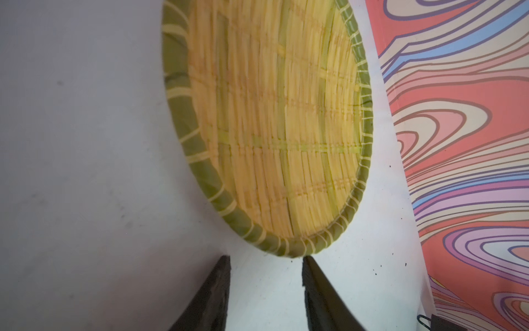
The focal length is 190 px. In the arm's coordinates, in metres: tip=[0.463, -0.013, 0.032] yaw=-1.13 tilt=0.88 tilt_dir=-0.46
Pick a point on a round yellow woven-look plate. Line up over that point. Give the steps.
Round yellow woven-look plate: at (271, 114)
Where the gripper would land: (247, 257)
Gap right in the picture ≈ 0.009 m
Gap up in the picture ≈ 0.076 m
Picture right, in the arm's axes = (cos(yaw), sin(yaw)) = (cos(-1.13), sin(-1.13)) = (0.427, -0.904)
Picture up, in the arm's axes = (-sin(yaw), cos(yaw)) = (0.904, 0.427)
Move = gap right × picture right + gap up × picture up = 0.009 × (0.427, -0.904) + 0.076 × (0.904, 0.427) = (0.073, 0.024) m
New position = tip + move = (0.463, -0.013) + (0.073, 0.024) = (0.536, 0.011) m
Length of the move = √(0.073² + 0.024²) = 0.077 m
Lined up already (within 0.02 m)? 0.077 ≥ 0.02, so no
